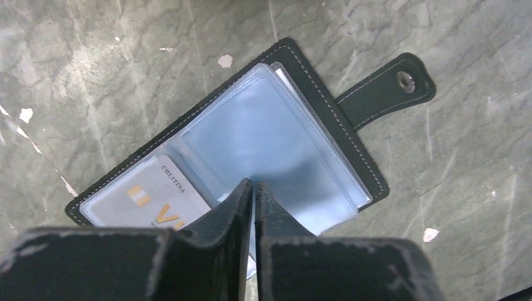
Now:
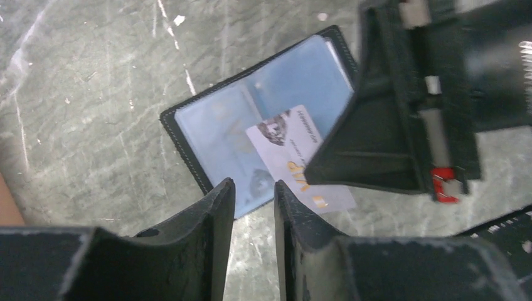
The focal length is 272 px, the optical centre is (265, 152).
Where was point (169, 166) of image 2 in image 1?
hidden
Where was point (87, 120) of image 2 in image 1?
out of view
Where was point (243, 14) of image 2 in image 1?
[107, 86]
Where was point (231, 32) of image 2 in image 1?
[101, 115]
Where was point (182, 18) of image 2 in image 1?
[29, 111]
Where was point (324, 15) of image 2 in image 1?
[228, 58]
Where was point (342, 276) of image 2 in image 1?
on the gripper
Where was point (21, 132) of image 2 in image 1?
out of view
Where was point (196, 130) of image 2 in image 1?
hidden
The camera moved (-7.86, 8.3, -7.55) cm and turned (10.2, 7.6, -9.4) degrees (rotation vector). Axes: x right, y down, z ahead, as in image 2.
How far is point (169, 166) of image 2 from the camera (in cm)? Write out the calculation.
Same point in image 1: hidden, so can't triangulate
Estimated depth ~ 21.9 cm
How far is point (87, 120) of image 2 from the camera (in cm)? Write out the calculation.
Same point in image 1: out of view, so can't triangulate
Estimated depth ~ 20.8 cm
